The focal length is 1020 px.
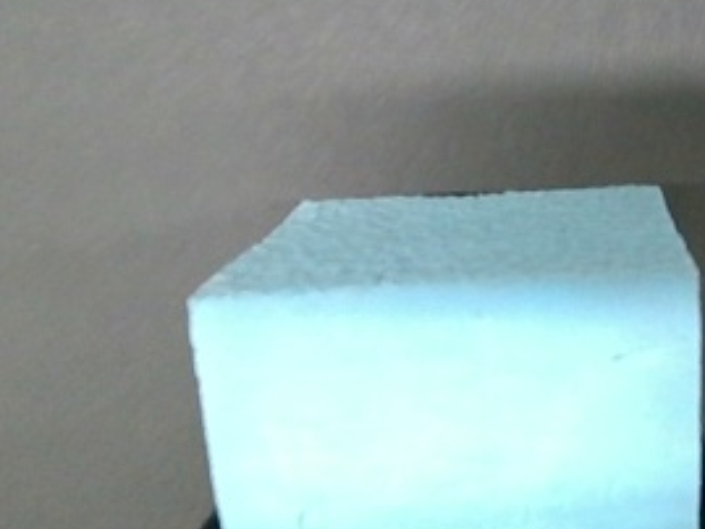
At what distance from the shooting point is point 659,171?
17.3cm

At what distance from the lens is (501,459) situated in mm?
116

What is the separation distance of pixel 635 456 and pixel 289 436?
0.039 m

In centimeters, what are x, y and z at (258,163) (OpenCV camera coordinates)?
(-1.6, -1.8, 18.7)

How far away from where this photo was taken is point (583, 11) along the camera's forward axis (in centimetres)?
16.9

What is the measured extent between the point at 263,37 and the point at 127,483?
87mm

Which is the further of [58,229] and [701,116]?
[58,229]

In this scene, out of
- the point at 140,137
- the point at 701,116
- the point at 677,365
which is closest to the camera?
the point at 677,365

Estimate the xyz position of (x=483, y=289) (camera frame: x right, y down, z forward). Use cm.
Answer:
(1.4, 0.3, 11.2)

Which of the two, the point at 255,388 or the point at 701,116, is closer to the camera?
the point at 255,388

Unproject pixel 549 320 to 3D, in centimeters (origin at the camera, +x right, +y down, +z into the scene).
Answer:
(2.1, 0.6, 11.0)

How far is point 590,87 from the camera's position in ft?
0.563

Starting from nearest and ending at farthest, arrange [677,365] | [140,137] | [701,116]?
[677,365] < [701,116] < [140,137]

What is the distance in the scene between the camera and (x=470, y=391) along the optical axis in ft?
0.375

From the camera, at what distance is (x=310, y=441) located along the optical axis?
11.9cm

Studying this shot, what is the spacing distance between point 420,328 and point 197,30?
9.2cm

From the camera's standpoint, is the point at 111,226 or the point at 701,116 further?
the point at 111,226

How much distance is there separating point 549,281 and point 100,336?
112 millimetres

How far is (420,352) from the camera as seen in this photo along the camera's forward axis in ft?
0.373

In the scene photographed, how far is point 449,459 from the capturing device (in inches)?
4.61

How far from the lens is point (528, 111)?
0.175 meters

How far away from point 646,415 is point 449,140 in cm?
7.9

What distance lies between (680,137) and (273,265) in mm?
82
